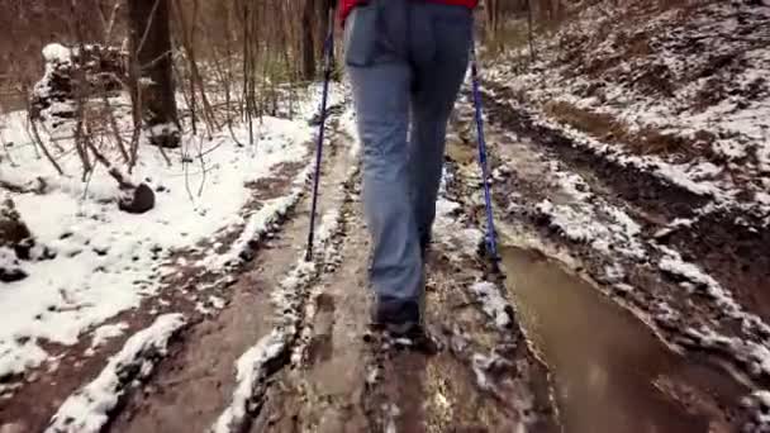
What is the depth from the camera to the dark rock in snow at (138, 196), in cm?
374.2
